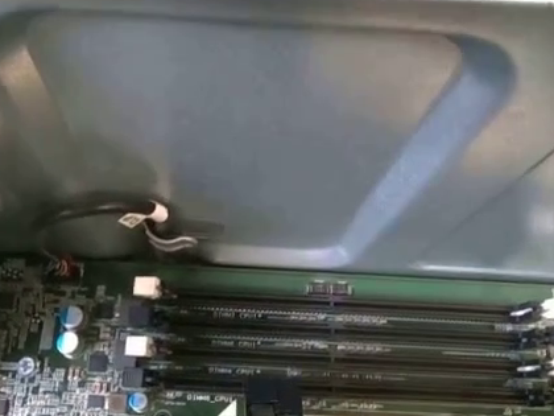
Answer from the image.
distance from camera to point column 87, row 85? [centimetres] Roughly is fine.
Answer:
The range from the camera to point column 87, row 85 is 10 centimetres.
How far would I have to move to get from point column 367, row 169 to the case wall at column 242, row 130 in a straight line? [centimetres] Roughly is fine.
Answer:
Point column 367, row 169 and the case wall at column 242, row 130 are 4 centimetres apart.
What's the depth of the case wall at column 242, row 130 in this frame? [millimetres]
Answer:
From the viewpoint of this photo, the case wall at column 242, row 130 is 118 millimetres away.
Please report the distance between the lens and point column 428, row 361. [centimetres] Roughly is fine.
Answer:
The range from the camera to point column 428, row 361 is 19 centimetres.
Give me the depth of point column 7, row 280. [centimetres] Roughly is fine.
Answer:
In camera coordinates, point column 7, row 280 has a depth of 19 centimetres.
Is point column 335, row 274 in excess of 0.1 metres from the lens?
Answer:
Yes.
